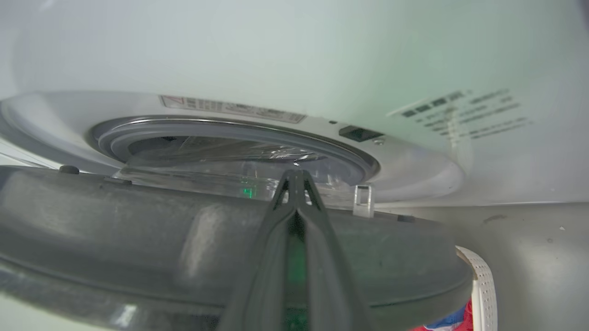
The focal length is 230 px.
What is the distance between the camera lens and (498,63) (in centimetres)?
6.4

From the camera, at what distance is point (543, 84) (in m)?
0.070

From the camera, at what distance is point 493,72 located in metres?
0.068

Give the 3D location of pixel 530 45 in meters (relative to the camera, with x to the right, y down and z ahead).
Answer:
(0.064, -0.032, 0.056)

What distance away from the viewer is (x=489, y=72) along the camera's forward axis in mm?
69

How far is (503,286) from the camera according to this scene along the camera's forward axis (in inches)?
16.48

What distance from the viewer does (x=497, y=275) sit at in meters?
0.429

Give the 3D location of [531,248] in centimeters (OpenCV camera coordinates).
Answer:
(44.3, 15.7, 39.5)

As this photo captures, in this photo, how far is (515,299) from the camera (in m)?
0.400

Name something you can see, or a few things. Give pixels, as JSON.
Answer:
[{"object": "latch hook", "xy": [363, 201]}, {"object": "washing machine door", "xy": [137, 230]}, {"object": "grey gasket", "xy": [354, 153]}]

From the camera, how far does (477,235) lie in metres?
0.469
